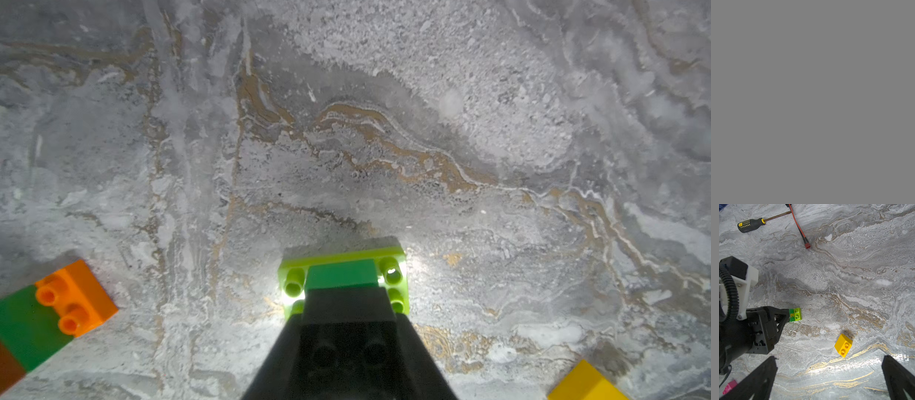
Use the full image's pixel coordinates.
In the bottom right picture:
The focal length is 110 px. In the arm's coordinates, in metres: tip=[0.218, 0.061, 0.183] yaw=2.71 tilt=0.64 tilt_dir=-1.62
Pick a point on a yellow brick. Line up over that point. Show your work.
Yellow brick: at (843, 345)
Going straight down, the gripper lands at: (851, 332)
Gap right in the image ≈ -0.015 m
Gap up in the image ≈ -0.023 m
Image right, in the arm's axes = (cos(yaw), sin(yaw)) = (cos(2.71), sin(2.71)) = (-0.908, 0.418)
Image up, in the arm's axes = (-sin(yaw), cos(yaw)) = (-0.418, -0.908)
Move = gap right × image right + gap up × image up = -0.015 × (-0.908, 0.418) + (-0.023) × (-0.418, -0.908) = (0.023, 0.015) m
New position = tip + move = (0.218, 0.061) + (0.023, 0.015) = (0.241, 0.076) m
Length of the move = √(0.023² + 0.015²) = 0.027 m
Lined up before moving (within 0.02 m)? 0.027 ≥ 0.02, so no
